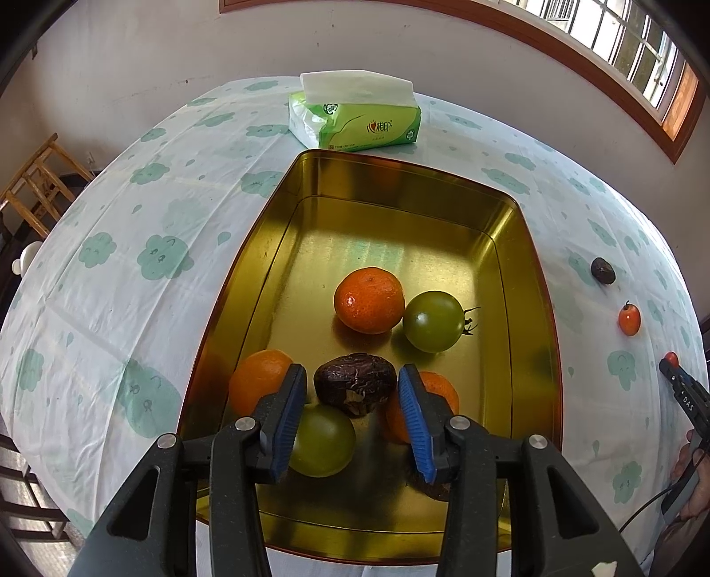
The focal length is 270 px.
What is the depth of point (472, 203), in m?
0.201
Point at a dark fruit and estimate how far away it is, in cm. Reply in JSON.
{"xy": [353, 383], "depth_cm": 12.0}
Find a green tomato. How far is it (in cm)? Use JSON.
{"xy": [324, 445], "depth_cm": 10.8}
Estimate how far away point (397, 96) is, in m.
0.238
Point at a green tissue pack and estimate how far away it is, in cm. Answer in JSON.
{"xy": [349, 111], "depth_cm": 22.8}
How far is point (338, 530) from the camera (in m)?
0.109
